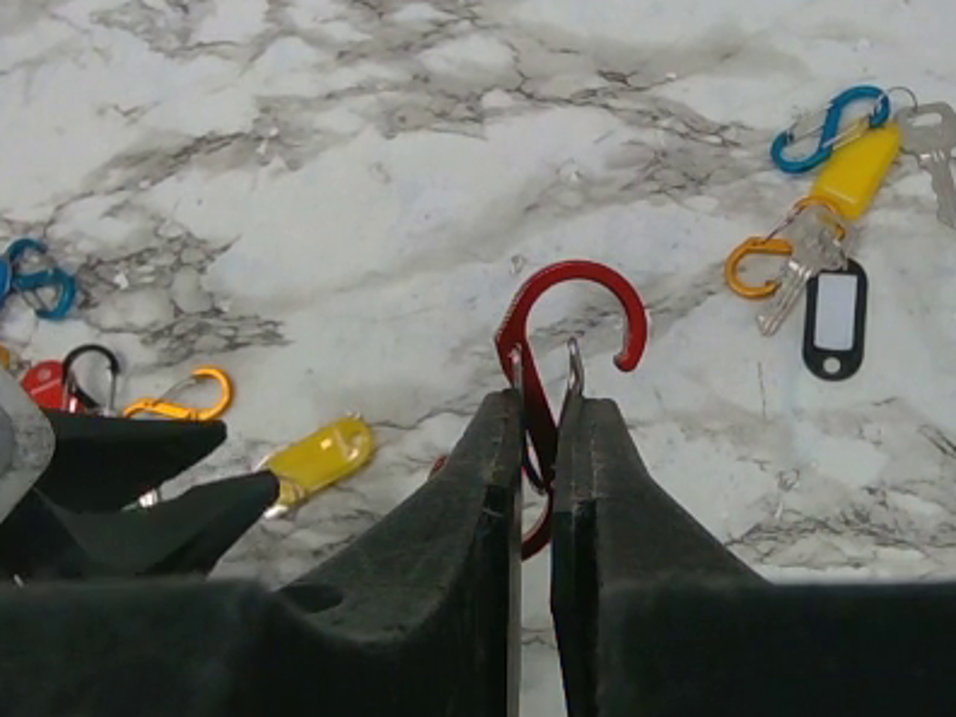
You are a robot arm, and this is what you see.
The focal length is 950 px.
Ranking the objects by how close they appear to the image's bottom edge, closest first, does the yellow key tag at (x=848, y=182) rank above the black tag at (x=838, y=293)? No.
Which way, right or left, is the wrong direction to pan the camera to centre the yellow key tag at (x=848, y=182)? Left.
If the black tag at (x=838, y=293) were pushed directly toward the centre of the photo, which way would it move in the image, right or left? Left.
